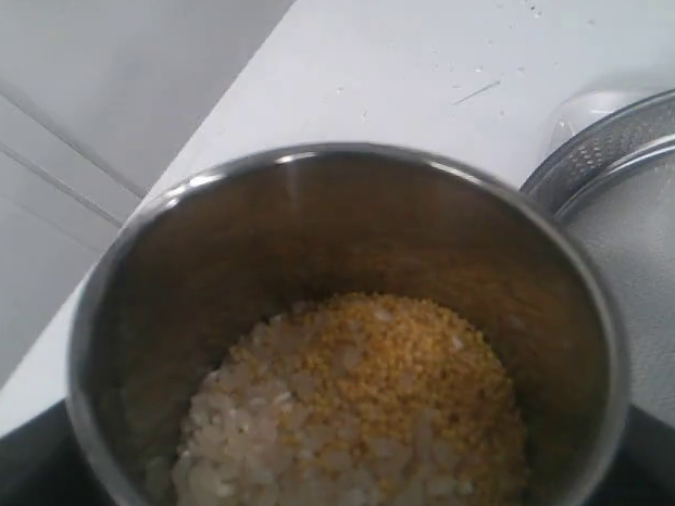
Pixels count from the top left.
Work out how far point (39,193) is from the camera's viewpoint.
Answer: 87.5 cm
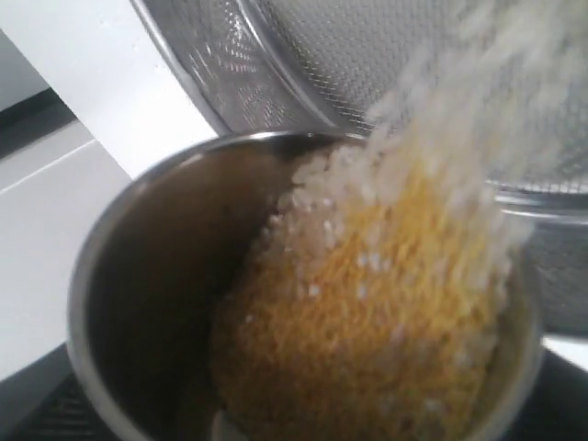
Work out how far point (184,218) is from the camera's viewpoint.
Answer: 10.3 cm
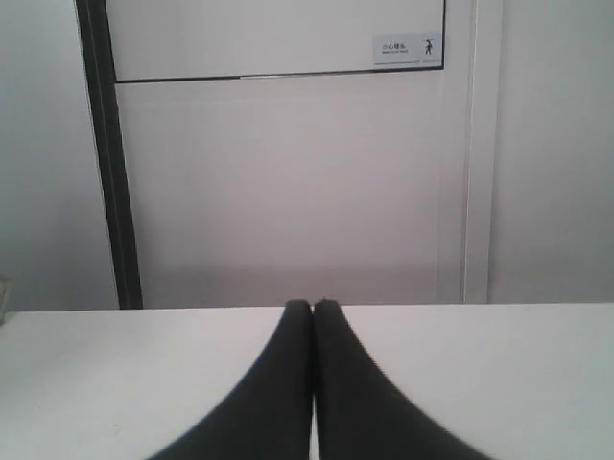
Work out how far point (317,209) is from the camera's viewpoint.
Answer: 114.2 cm
